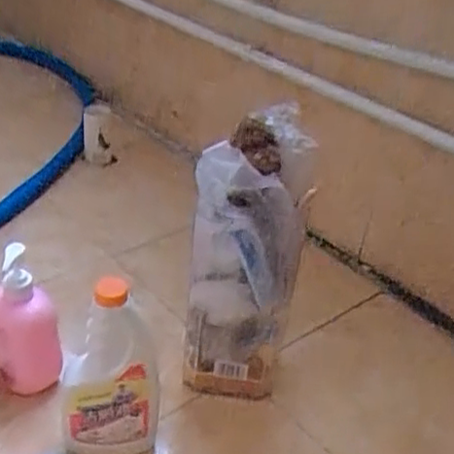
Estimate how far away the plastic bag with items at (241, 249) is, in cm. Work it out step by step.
Edges: (260, 109), (241, 397)
Physical size ≈ 32.8 cm
Apparent size = √((260 − 241)² + (397 − 109)²) = 289 px
Focal length ≈ 650 px
Distance = focal length × physical size ÷ apparent size = 650 × 32.8 ÷ 289 = 73.8 cm
